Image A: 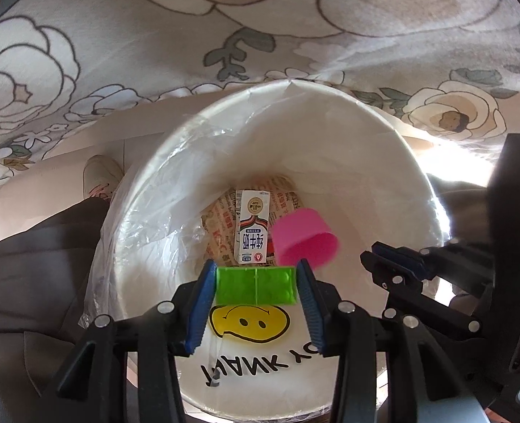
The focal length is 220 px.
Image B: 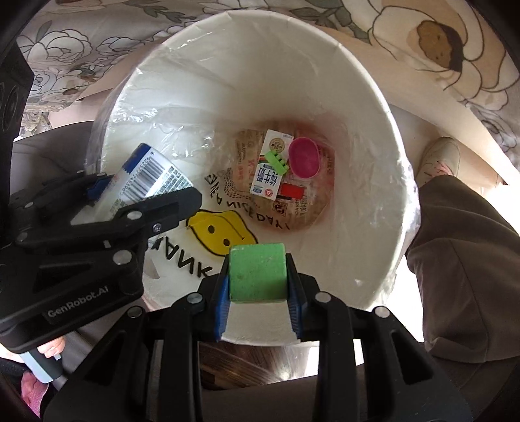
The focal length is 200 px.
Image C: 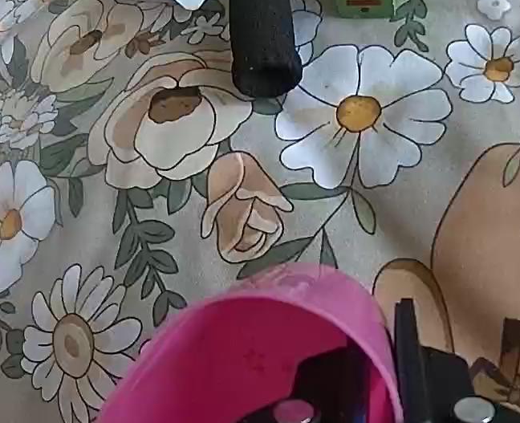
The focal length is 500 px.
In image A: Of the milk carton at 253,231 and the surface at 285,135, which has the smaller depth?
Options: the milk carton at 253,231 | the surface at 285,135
the surface at 285,135

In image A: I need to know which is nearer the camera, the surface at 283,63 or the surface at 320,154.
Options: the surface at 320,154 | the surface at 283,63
the surface at 283,63

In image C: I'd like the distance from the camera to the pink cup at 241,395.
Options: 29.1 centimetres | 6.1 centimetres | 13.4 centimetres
13.4 centimetres

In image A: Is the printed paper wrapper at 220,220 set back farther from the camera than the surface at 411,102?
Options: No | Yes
Yes

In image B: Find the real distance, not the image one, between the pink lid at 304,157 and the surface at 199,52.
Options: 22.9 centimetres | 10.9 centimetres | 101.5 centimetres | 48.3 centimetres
22.9 centimetres

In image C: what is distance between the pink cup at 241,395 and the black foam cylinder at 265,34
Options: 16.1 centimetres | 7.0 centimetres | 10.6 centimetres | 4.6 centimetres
16.1 centimetres

